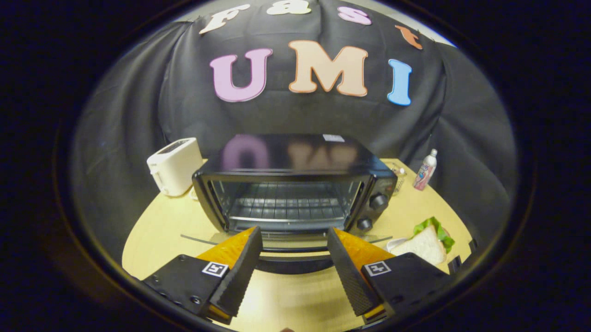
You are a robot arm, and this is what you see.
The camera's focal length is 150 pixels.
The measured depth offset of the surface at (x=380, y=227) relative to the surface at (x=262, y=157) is 8.4 centimetres.
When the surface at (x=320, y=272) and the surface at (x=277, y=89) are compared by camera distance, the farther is the surface at (x=277, y=89).
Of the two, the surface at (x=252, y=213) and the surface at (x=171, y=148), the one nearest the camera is the surface at (x=252, y=213).
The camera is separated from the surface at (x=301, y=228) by 29.9 centimetres.
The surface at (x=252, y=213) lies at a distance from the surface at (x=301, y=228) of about 11.9 centimetres.
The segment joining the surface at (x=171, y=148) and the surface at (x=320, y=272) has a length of 61.7 centimetres.
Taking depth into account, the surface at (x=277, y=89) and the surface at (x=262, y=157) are 48.7 centimetres apart.
